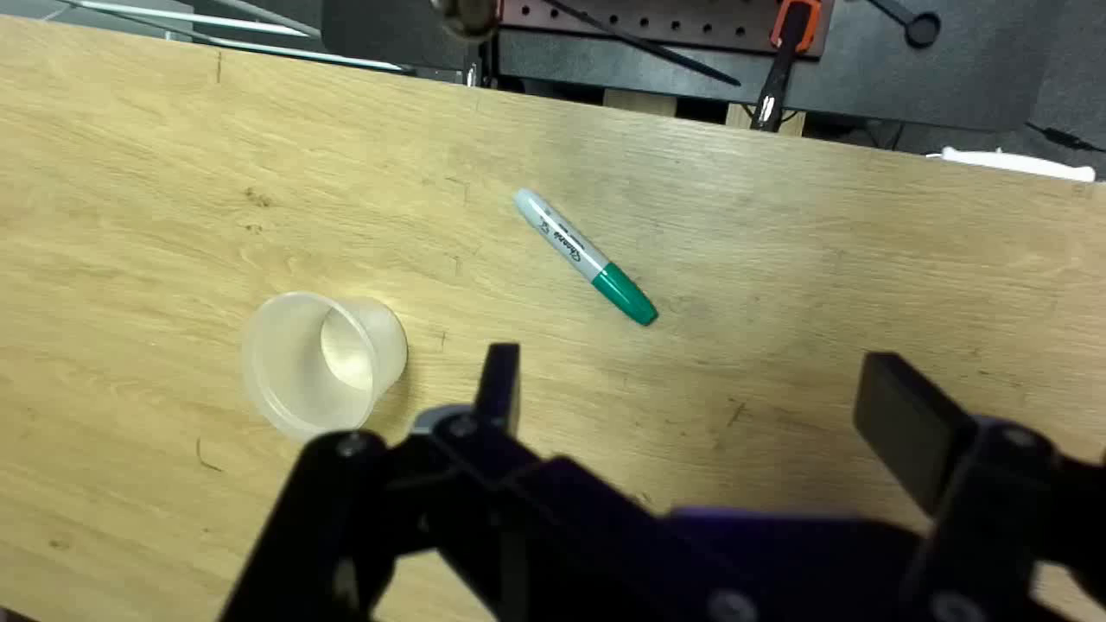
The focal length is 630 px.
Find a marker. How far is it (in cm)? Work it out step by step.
Position in the image: (547, 221)
Opposite edges: (517, 192), (653, 321)
Apparent span = √((653 - 517)² + (321 - 192)²) = 187 px
Actual span ≈ 14.0 cm
Depth = focal length · actual span / apparent span = 630 · 14.0 / 187 = 47.2 cm
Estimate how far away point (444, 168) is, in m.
0.49
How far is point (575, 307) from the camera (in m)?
0.49
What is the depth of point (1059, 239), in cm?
40.0
